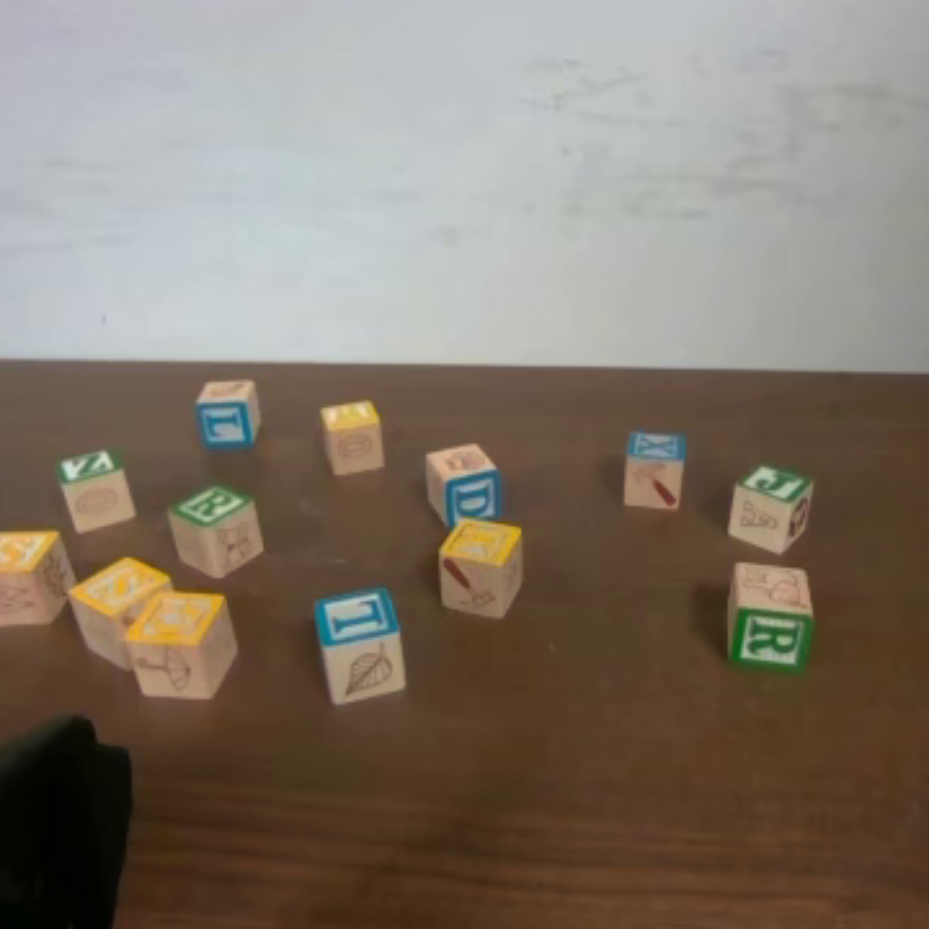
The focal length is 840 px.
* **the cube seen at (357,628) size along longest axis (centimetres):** 4
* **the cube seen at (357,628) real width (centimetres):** 3
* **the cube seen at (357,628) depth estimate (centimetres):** 33
